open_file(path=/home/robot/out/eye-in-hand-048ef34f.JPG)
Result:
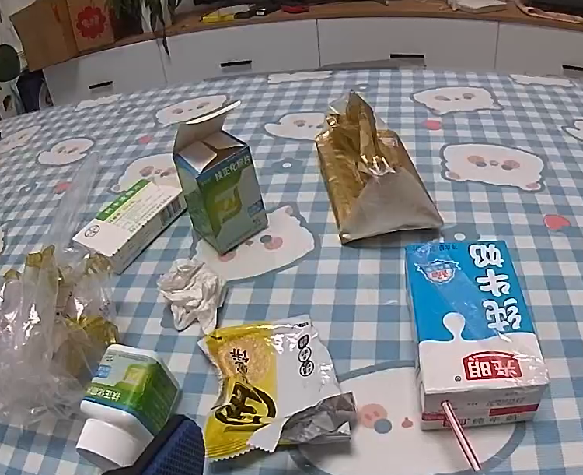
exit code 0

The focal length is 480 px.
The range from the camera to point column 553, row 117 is 49 centimeters.
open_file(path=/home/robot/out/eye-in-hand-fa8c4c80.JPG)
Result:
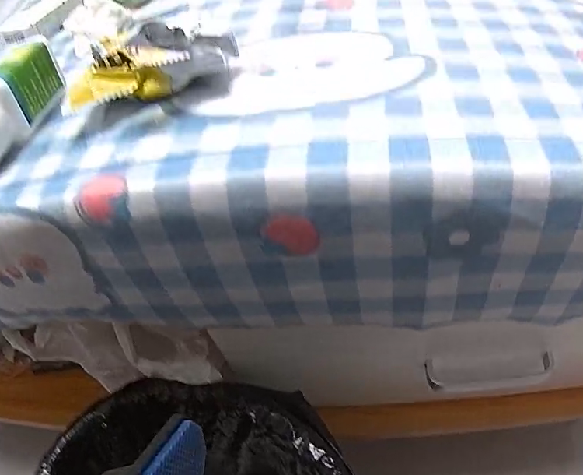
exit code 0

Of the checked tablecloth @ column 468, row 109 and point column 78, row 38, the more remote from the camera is point column 78, row 38.
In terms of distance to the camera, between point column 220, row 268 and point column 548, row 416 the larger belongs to point column 548, row 416.
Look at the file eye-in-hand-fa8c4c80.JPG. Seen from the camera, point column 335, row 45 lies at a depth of 23 centimeters.
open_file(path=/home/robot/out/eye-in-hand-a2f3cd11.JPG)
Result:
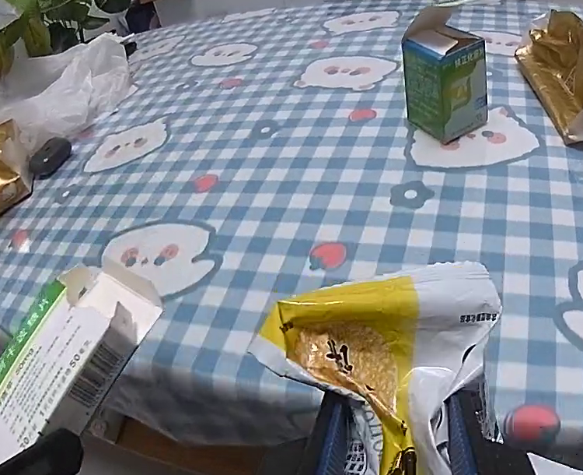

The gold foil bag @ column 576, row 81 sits 33 centimeters from the camera.
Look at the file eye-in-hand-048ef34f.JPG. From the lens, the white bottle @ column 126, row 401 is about 23 centimeters away.
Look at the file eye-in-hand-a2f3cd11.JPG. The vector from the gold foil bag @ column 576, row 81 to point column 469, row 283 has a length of 32 centimeters.
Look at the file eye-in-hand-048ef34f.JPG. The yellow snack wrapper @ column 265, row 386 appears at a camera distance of 27 centimeters.
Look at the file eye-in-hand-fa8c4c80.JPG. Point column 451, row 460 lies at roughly 50 centimeters from the camera.
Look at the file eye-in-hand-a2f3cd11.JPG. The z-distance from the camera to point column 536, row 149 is 32 centimeters.
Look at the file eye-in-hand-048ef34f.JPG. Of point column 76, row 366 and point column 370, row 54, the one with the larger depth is point column 370, row 54.
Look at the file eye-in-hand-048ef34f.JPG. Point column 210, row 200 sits 34 centimeters from the camera.
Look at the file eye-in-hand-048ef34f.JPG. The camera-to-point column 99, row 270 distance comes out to 32 centimeters.
